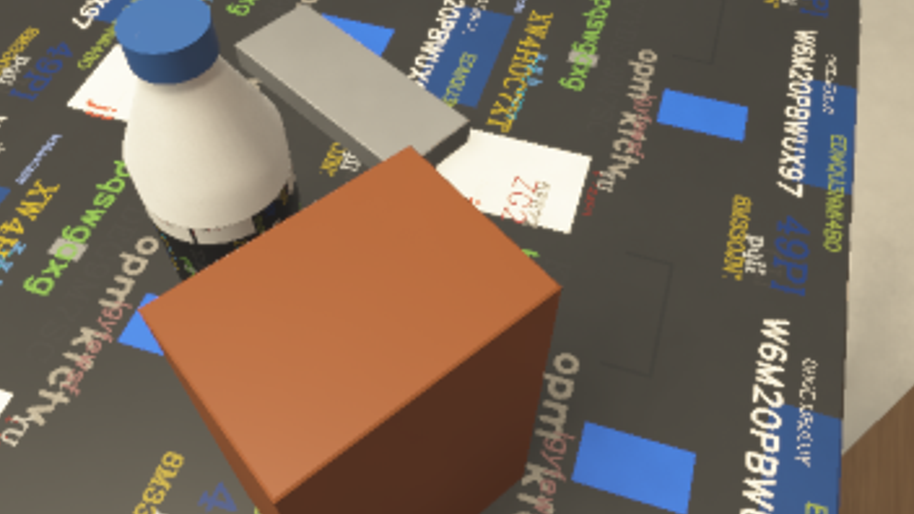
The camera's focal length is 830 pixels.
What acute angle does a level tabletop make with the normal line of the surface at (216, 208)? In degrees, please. 1°
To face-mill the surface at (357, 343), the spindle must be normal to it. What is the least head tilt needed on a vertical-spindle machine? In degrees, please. 0°
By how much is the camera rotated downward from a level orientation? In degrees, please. 56°
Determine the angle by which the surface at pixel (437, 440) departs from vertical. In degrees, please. 0°
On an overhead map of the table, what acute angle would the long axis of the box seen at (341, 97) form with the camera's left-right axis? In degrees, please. 44°
